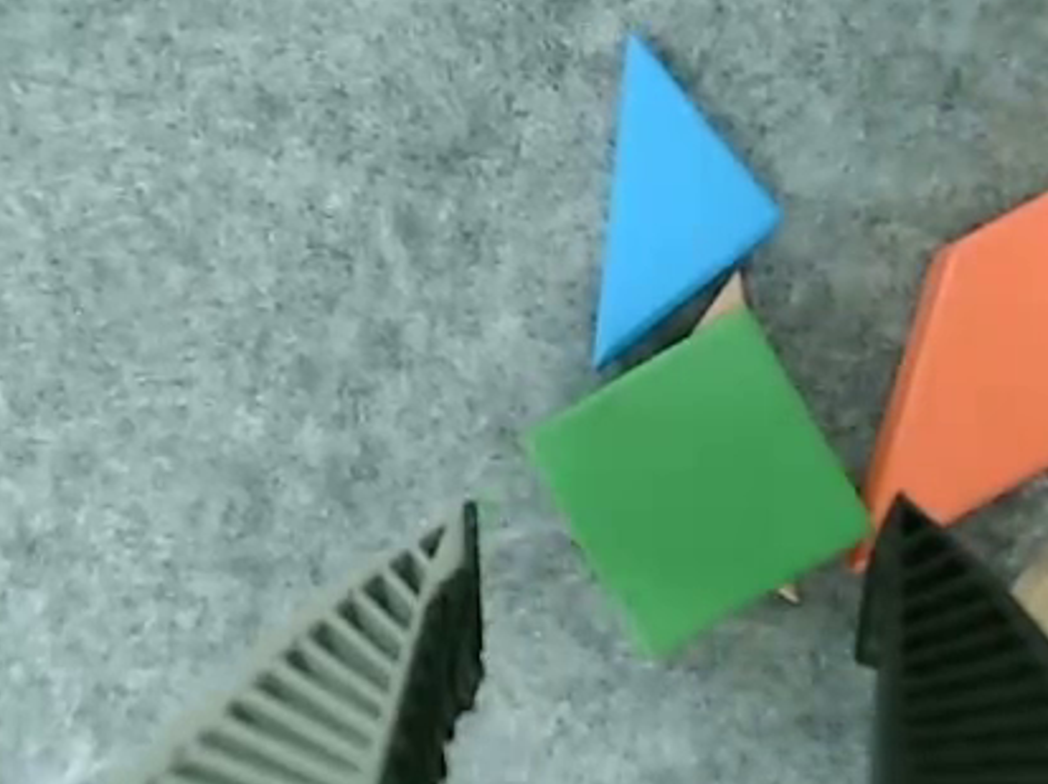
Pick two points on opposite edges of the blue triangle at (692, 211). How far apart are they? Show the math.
Real size ≈ 2.2 cm
Endpoints: (609, 202), (778, 221)
Apparent size = √((778 − 609)² + (221 − 202)²) = 170 px
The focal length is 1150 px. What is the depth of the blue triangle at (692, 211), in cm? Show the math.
Distance = focal length × real size ÷ apparent size = 1150 × 2.2 ÷ 170 = 14.9 cm
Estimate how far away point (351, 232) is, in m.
0.152
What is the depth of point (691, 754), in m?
0.156
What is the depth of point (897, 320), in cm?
15.6
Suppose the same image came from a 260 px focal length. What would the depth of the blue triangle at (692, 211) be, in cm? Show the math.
Distance = focal length × real size ÷ apparent size = 260 × 2.2 ÷ 170 = 3.4 cm
